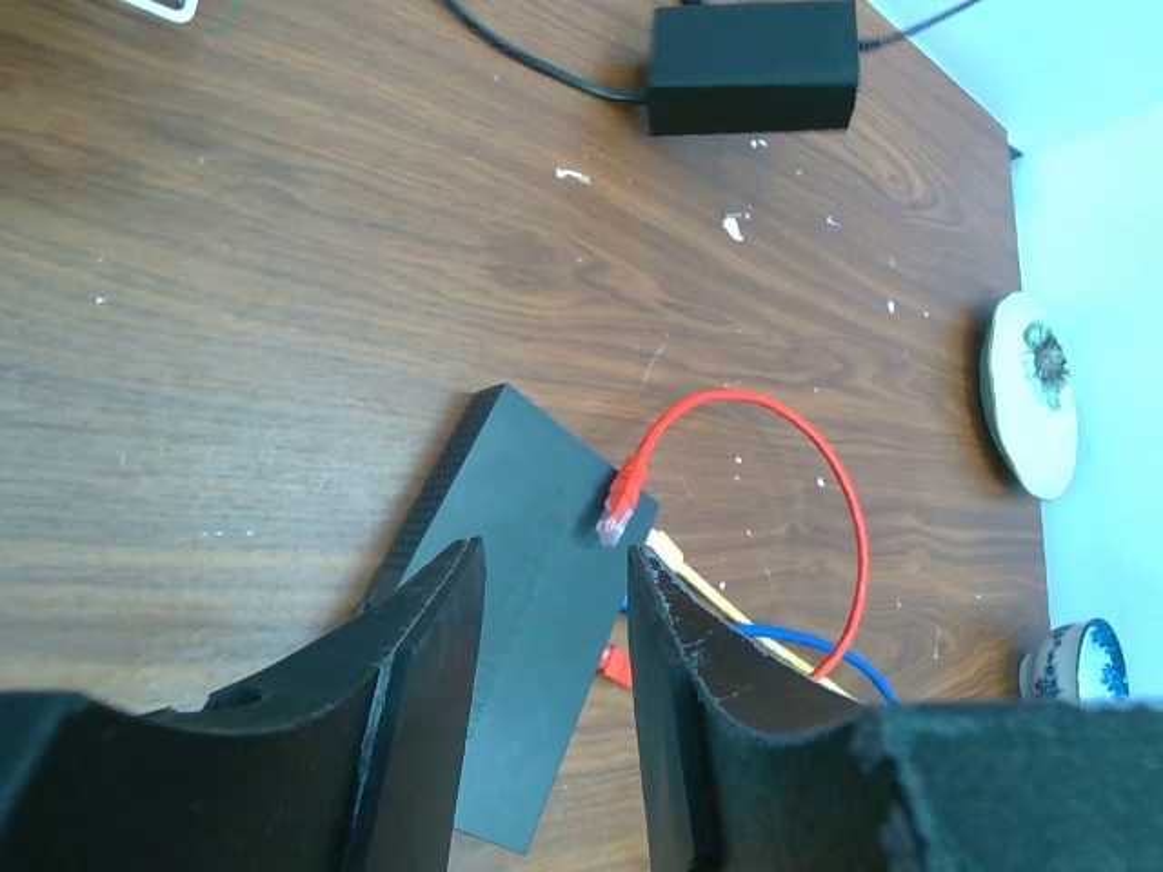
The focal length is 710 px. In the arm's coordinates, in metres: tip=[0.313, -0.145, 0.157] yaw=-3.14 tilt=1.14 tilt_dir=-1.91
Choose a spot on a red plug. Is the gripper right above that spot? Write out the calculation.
Red plug: at (624, 504)
Where the gripper would land: (329, 565)
Offset right in the picture ≈ 0.113 m
Offset up in the picture ≈ 0.028 m
Picture right, in the arm's axes = (cos(yaw), sin(yaw)) = (cos(-3.14), sin(-3.14)) = (-1.000, -0.002)
Picture up, in the arm's axes = (-sin(yaw), cos(yaw)) = (0.002, -1.000)
Move = offset right × picture right + offset up × picture up = 0.113 × (-1.000, -0.002) + 0.028 × (0.002, -1.000) = (-0.113, -0.028) m
Goal = tip + move = (0.313, -0.145) + (-0.113, -0.028) = (0.200, -0.173) m
Length of the move = √((-0.113)² + (-0.028)²) = 0.116 m
Lined up (within 0.02 m)? 0.116 ≥ 0.02, so no
